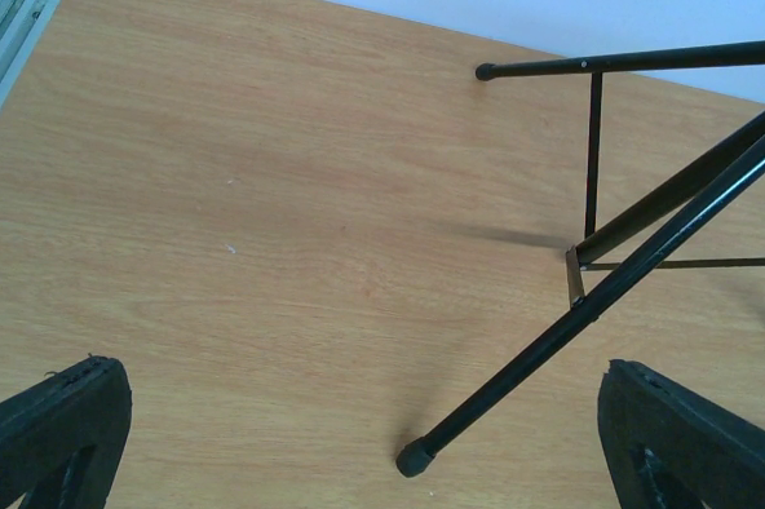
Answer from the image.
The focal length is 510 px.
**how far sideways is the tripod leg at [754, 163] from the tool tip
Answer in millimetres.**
190 mm to the right.

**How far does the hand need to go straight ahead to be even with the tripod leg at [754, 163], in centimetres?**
Roughly 16.3 cm ahead of the tips.

